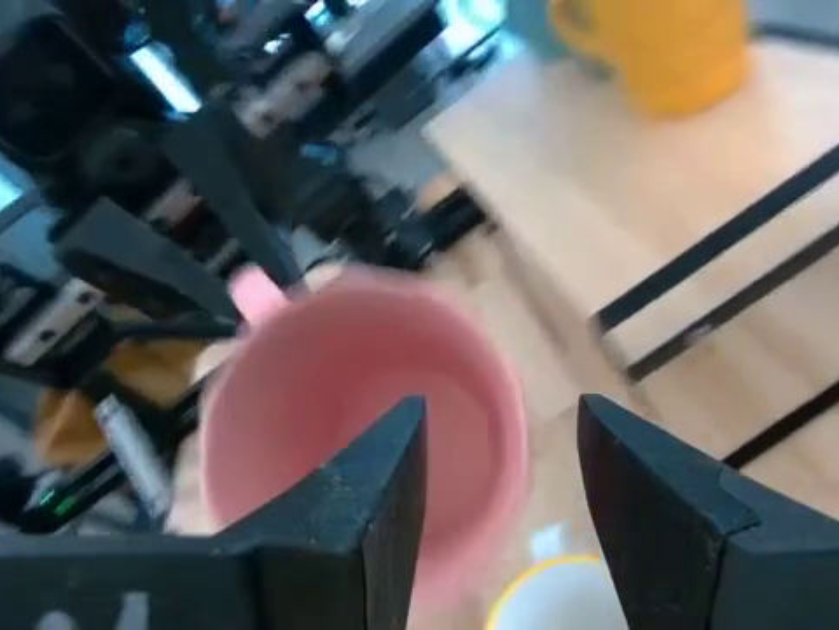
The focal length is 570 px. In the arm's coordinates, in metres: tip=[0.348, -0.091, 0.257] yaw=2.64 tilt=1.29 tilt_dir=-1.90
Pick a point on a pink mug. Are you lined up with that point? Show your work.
Pink mug: pixel (352, 347)
Spot straight below the gripper: below the image
Gap right in the image ~ -0.056 m
Gap up in the image ~ 0.058 m
Image right, in the arm's axes = (cos(yaw), sin(yaw)) = (cos(2.64), sin(2.64)) = (-0.877, 0.481)
Image up, in the arm's axes = (-sin(yaw), cos(yaw)) = (-0.481, -0.877)
Move = gap right * image right + gap up * image up = -0.056 * (-0.877, 0.481) + 0.058 * (-0.481, -0.877) = (0.021, -0.078) m
New position = tip + move = (0.348, -0.091) + (0.021, -0.078) = (0.369, -0.169) m
Length of the move = sqrt(0.021**2 + (-0.078)**2) = 0.081 m
Lined up (within 0.02 m)? 0.081 >= 0.02, so no
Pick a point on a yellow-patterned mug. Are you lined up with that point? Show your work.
Yellow-patterned mug: pixel (672, 42)
Spot straight below the gripper: below the image
Gap right in the image ~ 0.094 m
Gap up in the image ~ 0.263 m
Image right, in the arm's axes = (cos(yaw), sin(yaw)) = (cos(2.64), sin(2.64)) = (-0.877, 0.481)
Image up, in the arm's axes = (-sin(yaw), cos(yaw)) = (-0.481, -0.877)
Move = gap right * image right + gap up * image up = 0.094 * (-0.877, 0.481) + 0.263 * (-0.481, -0.877) = (-0.209, -0.185) m
New position = tip + move = (0.348, -0.091) + (-0.209, -0.185) = (0.139, -0.276) m
Length of the move = sqrt((-0.209)**2 + (-0.185)**2) = 0.279 m
Lined up (within 0.02 m)? 0.279 >= 0.02, so no
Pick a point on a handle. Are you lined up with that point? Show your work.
Handle: pixel (582, 41)
Spot straight below the gripper: below the image
Gap right in the image ~ 0.055 m
Gap up in the image ~ 0.323 m
Image right, in the arm's axes = (cos(yaw), sin(yaw)) = (cos(2.64), sin(2.64)) = (-0.877, 0.481)
Image up, in the arm's axes = (-sin(yaw), cos(yaw)) = (-0.481, -0.877)
Move = gap right * image right + gap up * image up = 0.055 * (-0.877, 0.481) + 0.323 * (-0.481, -0.877) = (-0.204, -0.257) m
New position = tip + move = (0.348, -0.091) + (-0.204, -0.257) = (0.144, -0.348) m
Length of the move = sqrt((-0.204)**2 + (-0.257)**2) = 0.328 m
Lined up (within 0.02 m)? 0.328 >= 0.02, so no
